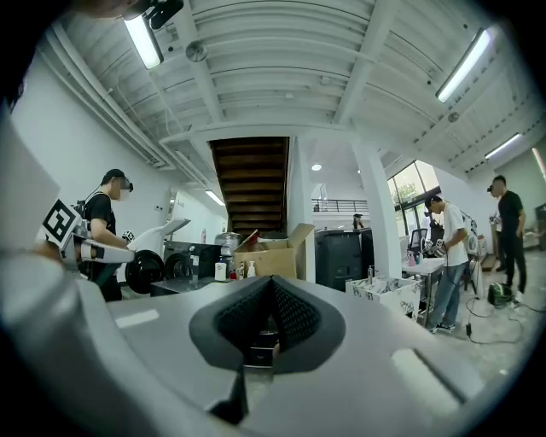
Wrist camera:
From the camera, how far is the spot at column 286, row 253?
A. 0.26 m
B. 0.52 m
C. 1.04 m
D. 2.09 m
C
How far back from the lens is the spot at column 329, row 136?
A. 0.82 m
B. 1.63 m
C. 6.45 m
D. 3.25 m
B
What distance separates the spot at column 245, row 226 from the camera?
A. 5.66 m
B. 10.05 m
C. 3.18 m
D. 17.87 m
C
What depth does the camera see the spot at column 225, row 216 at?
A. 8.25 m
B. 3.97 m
B
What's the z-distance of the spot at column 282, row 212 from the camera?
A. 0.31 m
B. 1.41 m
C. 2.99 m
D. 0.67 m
C
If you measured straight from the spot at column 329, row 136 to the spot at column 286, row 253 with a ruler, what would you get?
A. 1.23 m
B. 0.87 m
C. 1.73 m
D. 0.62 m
C
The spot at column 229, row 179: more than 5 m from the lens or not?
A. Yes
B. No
B
